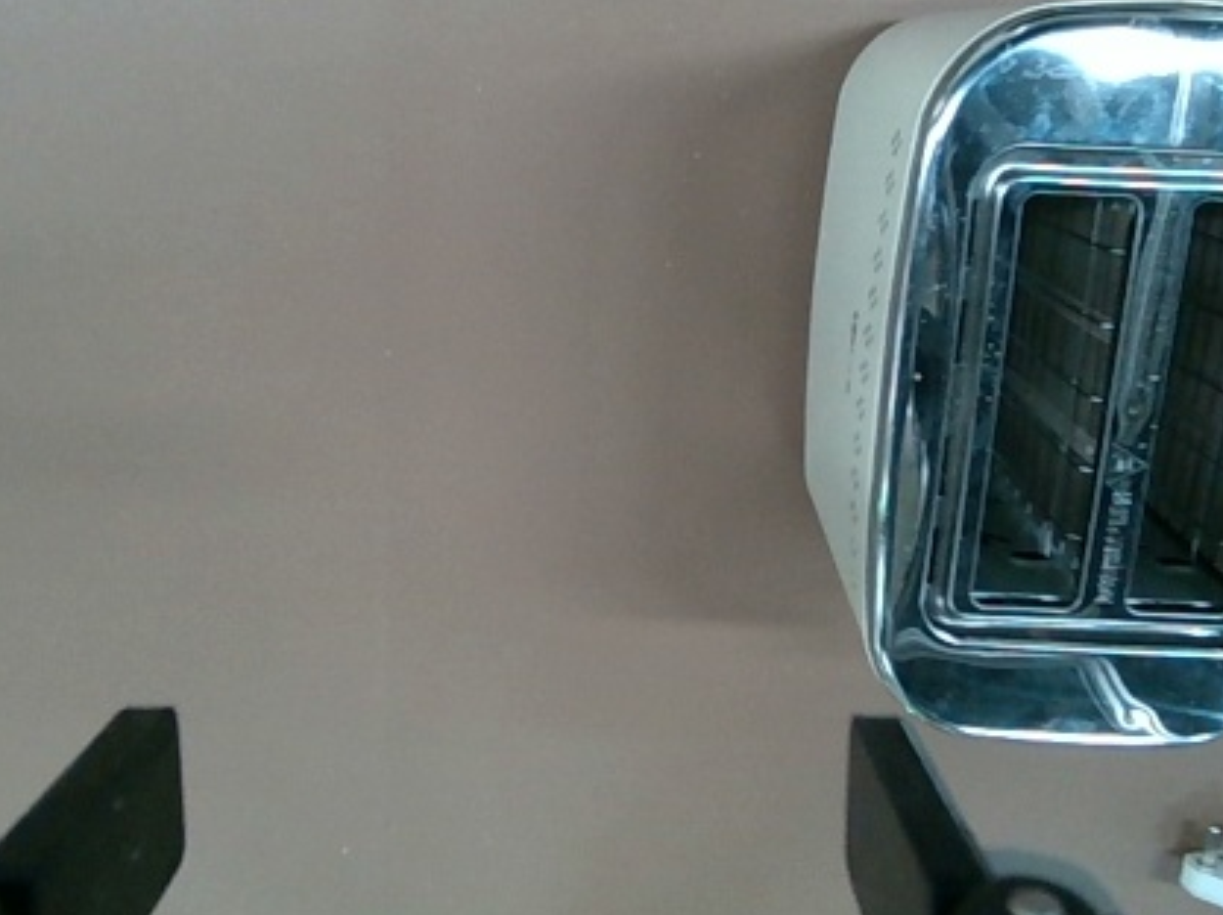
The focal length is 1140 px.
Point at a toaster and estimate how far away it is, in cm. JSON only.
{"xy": [1110, 218], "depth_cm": 36.4}
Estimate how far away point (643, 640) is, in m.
0.582
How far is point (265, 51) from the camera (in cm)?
51.3
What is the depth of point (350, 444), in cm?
55.9
